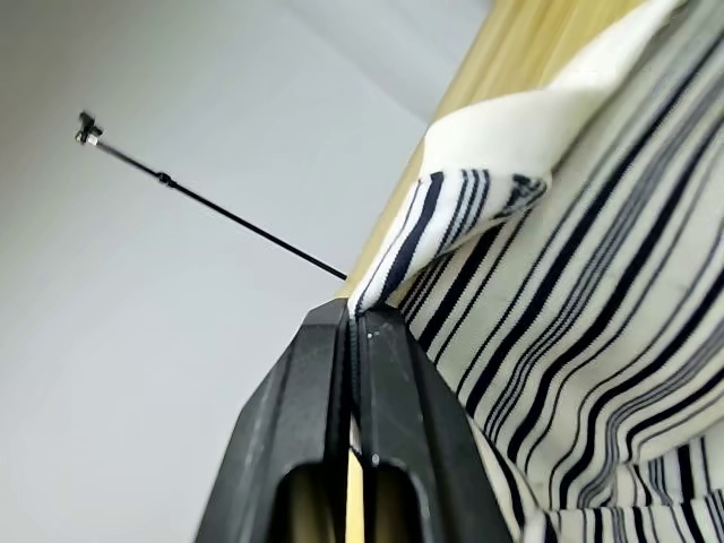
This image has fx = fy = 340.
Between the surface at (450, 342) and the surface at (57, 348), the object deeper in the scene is the surface at (57, 348).
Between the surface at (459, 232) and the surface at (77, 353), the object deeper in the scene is the surface at (77, 353).
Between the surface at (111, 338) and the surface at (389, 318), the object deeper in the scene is the surface at (111, 338).
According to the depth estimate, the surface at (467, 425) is 61 mm from the camera.
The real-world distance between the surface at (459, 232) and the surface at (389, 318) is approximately 27 mm.
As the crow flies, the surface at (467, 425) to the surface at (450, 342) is 45 mm.
